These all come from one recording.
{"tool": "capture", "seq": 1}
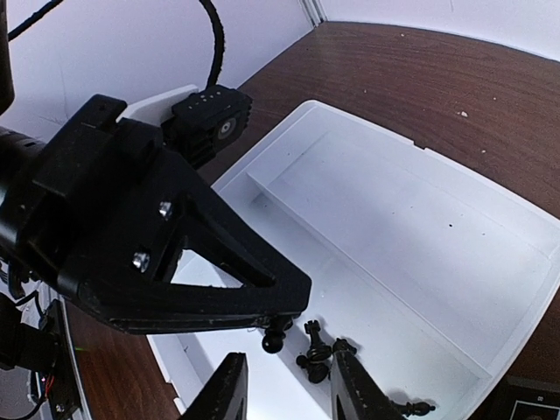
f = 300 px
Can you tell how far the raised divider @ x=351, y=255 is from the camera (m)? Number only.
0.228

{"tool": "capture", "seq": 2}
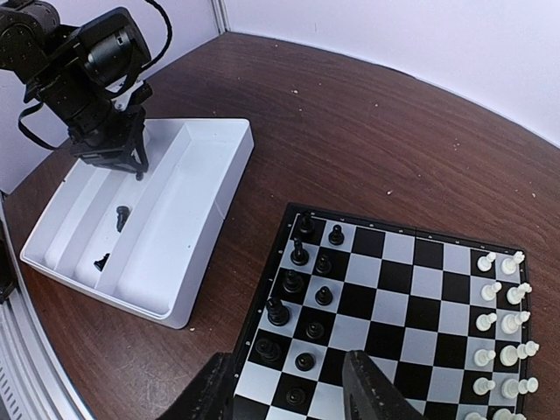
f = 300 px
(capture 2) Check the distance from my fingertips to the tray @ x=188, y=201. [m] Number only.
0.300

